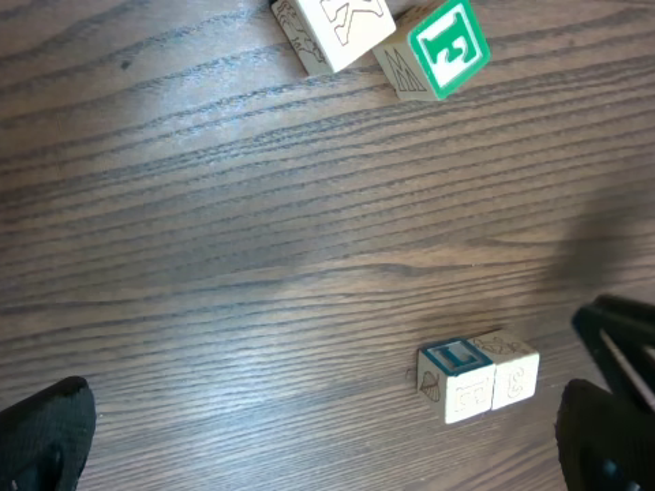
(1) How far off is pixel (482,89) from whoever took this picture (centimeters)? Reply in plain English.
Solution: It's roughly 21.7 centimeters from the lens.
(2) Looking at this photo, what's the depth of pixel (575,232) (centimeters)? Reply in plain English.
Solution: About 27.2 centimeters from the camera.
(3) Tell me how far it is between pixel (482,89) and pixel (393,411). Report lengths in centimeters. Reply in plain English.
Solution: Roughly 18.3 centimeters.
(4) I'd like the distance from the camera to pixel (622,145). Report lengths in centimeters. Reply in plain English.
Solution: The depth is 26.5 centimeters.
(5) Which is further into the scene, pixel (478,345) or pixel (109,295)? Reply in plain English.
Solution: pixel (478,345)
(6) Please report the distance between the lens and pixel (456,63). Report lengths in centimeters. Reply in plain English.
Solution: 17.4 centimeters from the camera.
